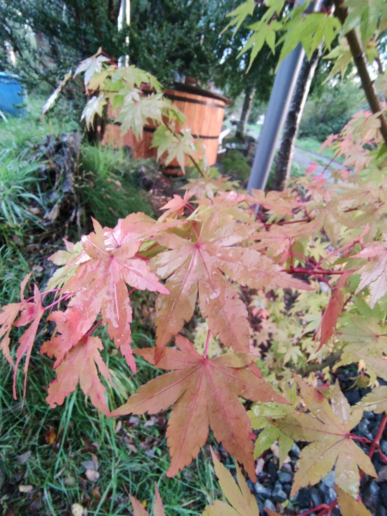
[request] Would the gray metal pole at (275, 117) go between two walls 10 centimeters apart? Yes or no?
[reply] Yes.
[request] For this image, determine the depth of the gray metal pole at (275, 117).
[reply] 1.300 meters.
